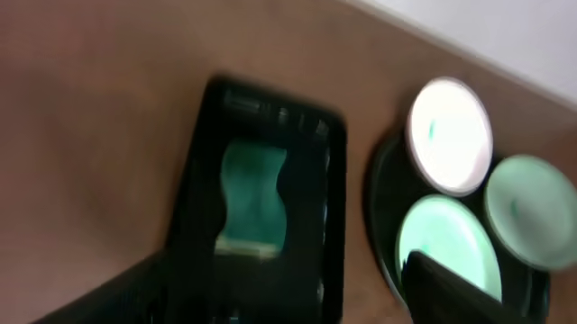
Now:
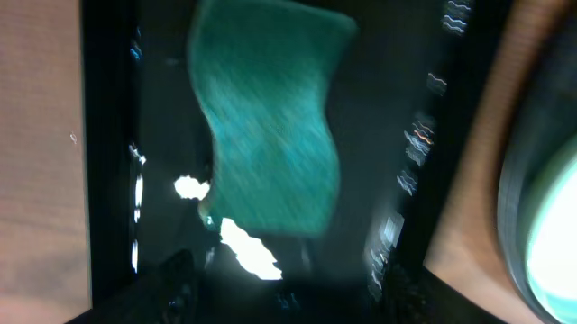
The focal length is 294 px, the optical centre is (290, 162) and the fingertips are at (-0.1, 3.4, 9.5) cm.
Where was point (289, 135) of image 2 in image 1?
[264, 196]
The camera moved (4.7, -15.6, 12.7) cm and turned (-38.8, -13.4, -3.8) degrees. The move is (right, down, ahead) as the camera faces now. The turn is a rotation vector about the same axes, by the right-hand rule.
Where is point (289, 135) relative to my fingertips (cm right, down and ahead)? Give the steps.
In image 1: (264, 196)
Lens distortion: small
With the camera's turn undone = (264, 196) rotated by (38.8, 13.4, 3.8) degrees = (343, -24)
Parallax in y = -24 − 135 = -159 px
Pixels from centre = -24 − 162 = -186 px
Depth = (focal length × move down − pixels from centre × move ahead) / parallax = (294 × (-15.6) − (-186) × 12.7) / (-159) = (-4586.4 − (-2362.2)) / (-159) = -2224.2 / (-159) = 14.0 cm
Right of the camera = (x − centre x) × depth / focal length = (289 − 290) × 14.0 / 294 = 0.0 cm
Down from the camera = (y − centre y) × depth / focal length = (135 − 162) × 14.0 / 294 = -1.3 cm
Offset = (right, down, depth) − fingertips = (0.0, -1.3, 14.0) − (-0.1, 3.4, 9.5) = (0.1, -4.7, 4.5) cm
Between the fingers? no
